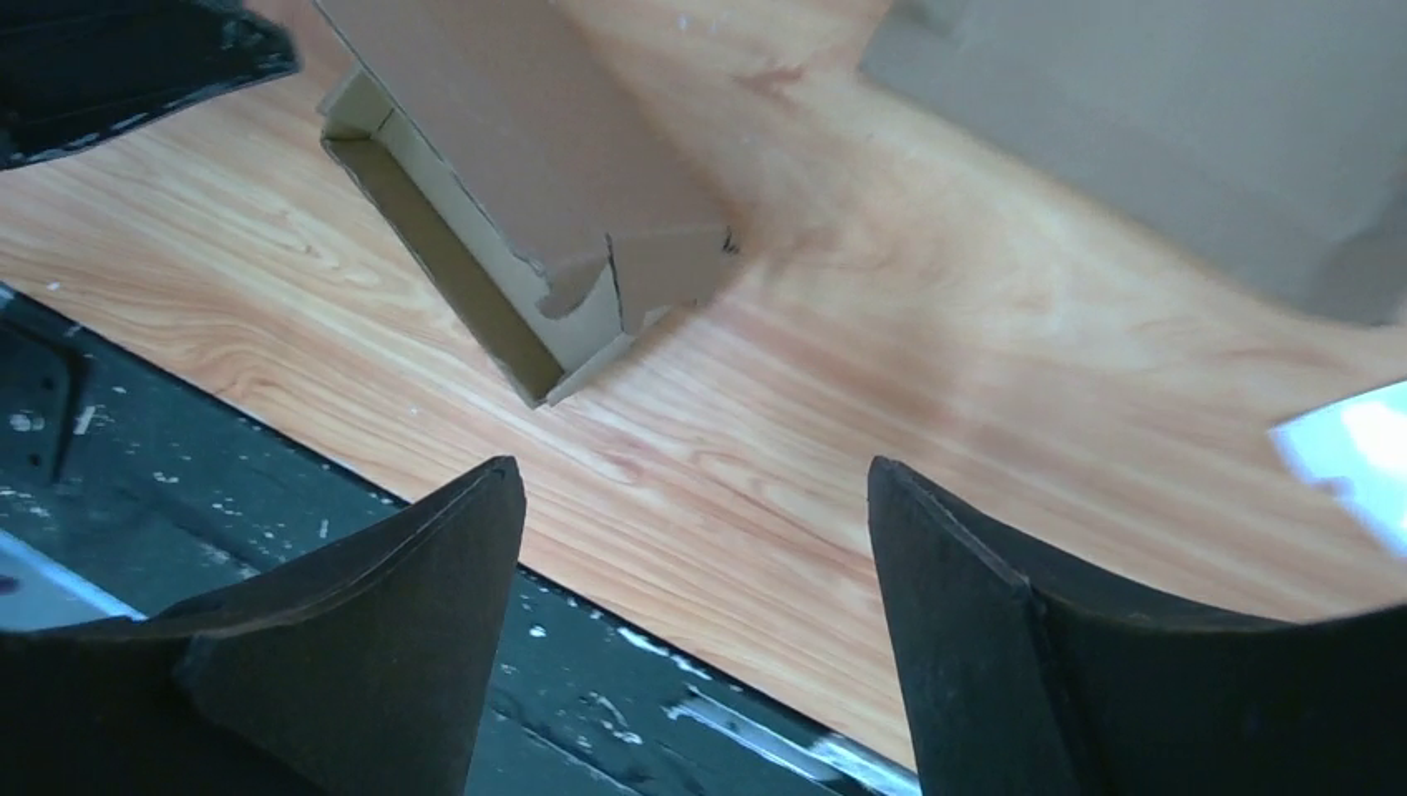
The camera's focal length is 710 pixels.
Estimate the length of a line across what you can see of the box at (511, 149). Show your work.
Real span: about 9.4 cm
Endpoints: (401, 238), (608, 73)
Apparent span = sqrt((608 - 401)^2 + (238 - 73)^2) = 265 px
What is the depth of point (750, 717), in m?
0.272
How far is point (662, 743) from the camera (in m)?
0.283
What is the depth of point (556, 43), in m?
0.236
